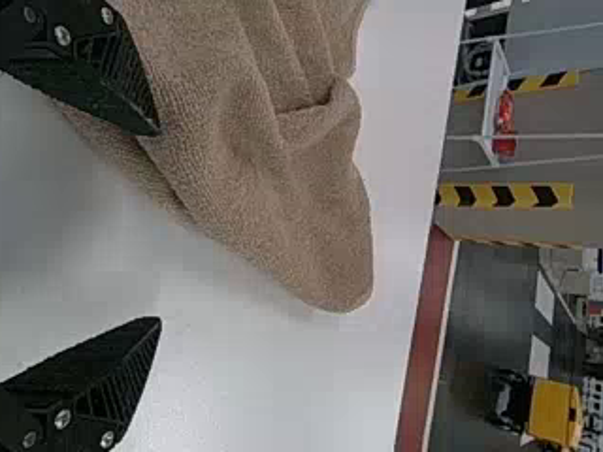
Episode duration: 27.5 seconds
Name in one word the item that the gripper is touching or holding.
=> Towel
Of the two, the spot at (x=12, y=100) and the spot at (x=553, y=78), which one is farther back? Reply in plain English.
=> My answer is the spot at (x=553, y=78).
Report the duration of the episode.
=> 27.5 seconds
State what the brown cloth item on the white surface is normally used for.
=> It is normally used for drying or wiping things.
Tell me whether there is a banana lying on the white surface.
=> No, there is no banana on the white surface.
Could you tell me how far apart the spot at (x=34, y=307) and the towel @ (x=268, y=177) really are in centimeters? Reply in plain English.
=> Somewhere around 15 cm.
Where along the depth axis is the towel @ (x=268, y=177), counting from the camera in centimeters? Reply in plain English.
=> Maybe 27 cm.
